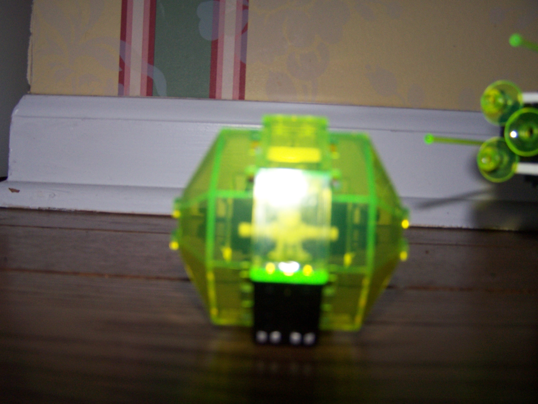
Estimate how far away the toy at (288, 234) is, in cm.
15.2
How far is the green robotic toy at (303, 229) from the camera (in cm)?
15.2
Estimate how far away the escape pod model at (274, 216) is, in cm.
15.2
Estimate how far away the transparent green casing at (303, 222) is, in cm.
15.2
